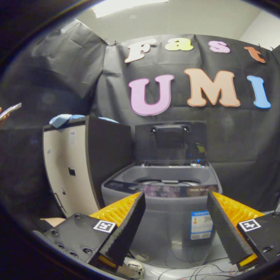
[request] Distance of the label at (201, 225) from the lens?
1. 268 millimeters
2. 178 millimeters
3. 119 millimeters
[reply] 1. 268 millimeters
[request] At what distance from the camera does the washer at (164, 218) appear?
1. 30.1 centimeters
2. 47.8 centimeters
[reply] 1. 30.1 centimeters
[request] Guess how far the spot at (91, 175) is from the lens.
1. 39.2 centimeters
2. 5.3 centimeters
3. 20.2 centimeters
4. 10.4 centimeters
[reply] 1. 39.2 centimeters
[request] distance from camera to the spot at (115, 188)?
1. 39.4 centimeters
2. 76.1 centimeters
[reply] 1. 39.4 centimeters
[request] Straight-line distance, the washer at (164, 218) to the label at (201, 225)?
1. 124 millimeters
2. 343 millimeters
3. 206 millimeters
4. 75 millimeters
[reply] 1. 124 millimeters
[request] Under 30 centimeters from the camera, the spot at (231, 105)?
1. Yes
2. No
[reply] 2. No
